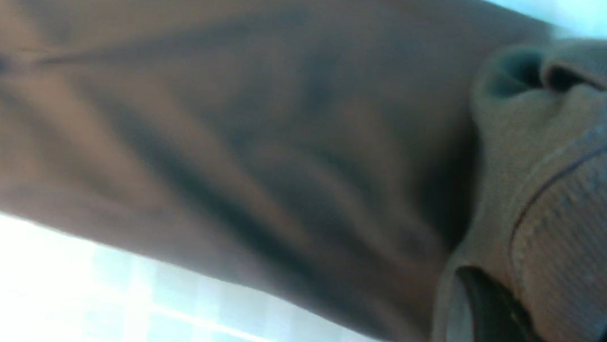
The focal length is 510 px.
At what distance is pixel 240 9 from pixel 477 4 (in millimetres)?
143

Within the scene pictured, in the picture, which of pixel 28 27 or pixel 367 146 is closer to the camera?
pixel 367 146

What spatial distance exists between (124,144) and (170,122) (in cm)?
3.6

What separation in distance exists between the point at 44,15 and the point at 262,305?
0.245 m

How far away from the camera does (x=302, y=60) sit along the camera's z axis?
31.7cm

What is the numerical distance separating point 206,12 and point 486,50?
0.173 meters

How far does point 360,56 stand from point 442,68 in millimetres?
48

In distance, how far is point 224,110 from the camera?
1.083ft

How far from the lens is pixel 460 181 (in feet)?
0.975

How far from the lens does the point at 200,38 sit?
13.06 inches

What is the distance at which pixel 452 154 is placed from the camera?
0.974ft

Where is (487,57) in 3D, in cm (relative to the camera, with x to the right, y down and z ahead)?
(10.4, -6.4, 29.0)

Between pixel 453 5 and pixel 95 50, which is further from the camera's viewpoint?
pixel 95 50

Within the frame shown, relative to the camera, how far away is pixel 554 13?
279mm

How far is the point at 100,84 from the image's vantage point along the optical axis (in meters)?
0.350

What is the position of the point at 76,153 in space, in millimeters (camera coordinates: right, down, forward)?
(-154, -12, 357)

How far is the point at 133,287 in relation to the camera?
346 millimetres

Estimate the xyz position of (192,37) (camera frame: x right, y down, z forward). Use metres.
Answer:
(-0.071, -0.086, 0.333)

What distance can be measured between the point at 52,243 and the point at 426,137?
26.2 centimetres

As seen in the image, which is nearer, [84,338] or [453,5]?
[453,5]

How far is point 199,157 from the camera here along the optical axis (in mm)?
335
